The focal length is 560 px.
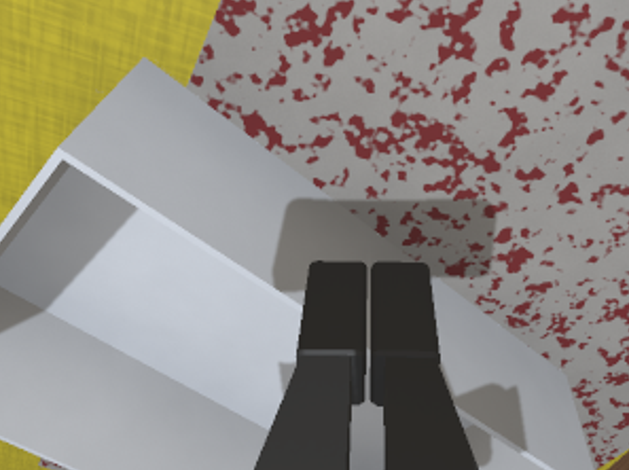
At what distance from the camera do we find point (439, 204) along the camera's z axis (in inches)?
8.26

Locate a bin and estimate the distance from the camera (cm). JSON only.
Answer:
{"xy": [200, 344], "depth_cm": 27.5}

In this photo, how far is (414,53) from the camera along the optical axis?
172mm

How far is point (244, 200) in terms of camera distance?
179 mm

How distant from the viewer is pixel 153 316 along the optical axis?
26.6 cm

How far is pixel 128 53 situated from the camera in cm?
18.8
